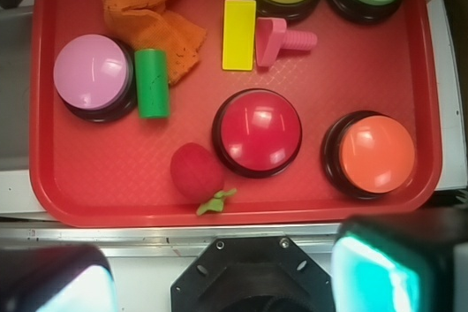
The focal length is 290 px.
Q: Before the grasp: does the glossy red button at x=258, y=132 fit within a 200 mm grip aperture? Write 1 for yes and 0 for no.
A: 1
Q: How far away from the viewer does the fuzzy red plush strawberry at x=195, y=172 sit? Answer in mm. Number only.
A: 247
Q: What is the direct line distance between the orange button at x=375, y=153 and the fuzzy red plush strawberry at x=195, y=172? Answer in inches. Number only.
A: 6
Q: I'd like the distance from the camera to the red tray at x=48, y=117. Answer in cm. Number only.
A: 28
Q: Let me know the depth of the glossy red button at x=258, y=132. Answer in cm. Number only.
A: 26
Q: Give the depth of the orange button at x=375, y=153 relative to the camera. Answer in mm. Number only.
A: 262
